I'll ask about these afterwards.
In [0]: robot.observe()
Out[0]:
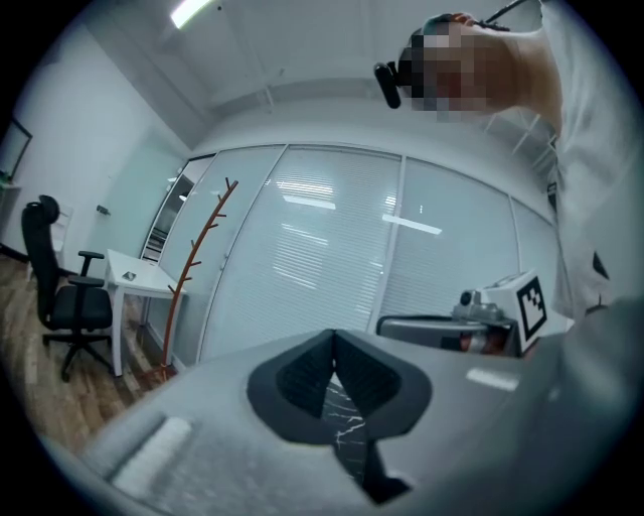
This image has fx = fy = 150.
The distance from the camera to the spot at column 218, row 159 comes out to 149cm.
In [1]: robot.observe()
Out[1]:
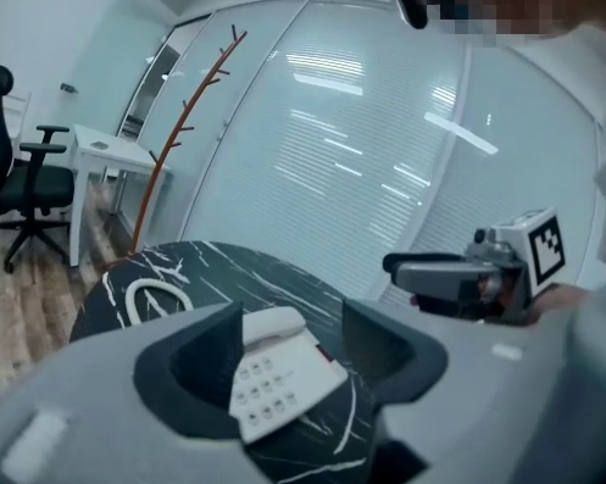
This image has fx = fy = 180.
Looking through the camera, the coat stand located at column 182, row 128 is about 74cm away.
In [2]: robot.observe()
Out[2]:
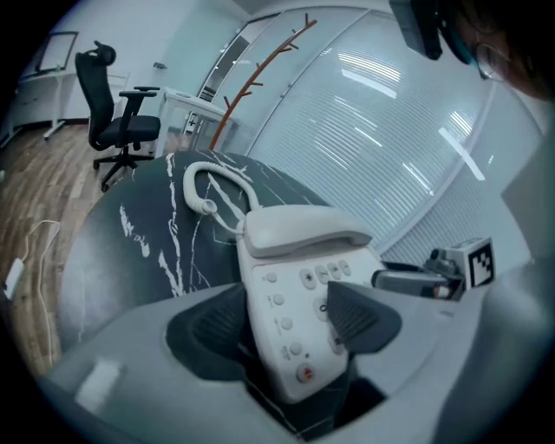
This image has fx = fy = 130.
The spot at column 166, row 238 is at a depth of 9cm.
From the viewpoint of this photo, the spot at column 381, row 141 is 50cm away.
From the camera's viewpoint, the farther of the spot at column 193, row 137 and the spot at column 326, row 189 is the spot at column 193, row 137.
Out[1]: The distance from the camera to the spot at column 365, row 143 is 72cm.
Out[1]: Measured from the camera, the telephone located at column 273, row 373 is 24cm away.
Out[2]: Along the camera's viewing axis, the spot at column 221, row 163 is 27cm out.
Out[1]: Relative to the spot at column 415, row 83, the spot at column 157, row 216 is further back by 47cm.
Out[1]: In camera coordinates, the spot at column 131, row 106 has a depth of 133cm.
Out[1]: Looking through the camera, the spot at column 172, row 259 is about 40cm away.
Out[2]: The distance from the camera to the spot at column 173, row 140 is 150cm.
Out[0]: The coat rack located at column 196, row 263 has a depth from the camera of 89cm.
